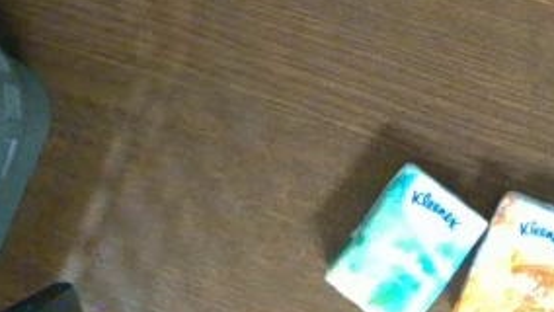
Give me the depth of the surface at (474, 24). A rough figure will do. It's 13 inches away.
how far is it the surface at (47, 149) to the surface at (474, 24)
A rough figure will do. roughly 10 inches
Assess if the surface at (79, 88) is at a larger distance from the camera than the surface at (432, 205). Reply YES or NO. YES.
Along the viewing direction, how far away is the surface at (203, 219)? A rough figure will do. Roughly 15 inches.
How far off is the surface at (203, 219) from the surface at (79, 88)? A rough figure will do. 4 inches
How far away does the surface at (272, 59) sit from the point where this was shot? A rough figure will do. That's 15 inches.
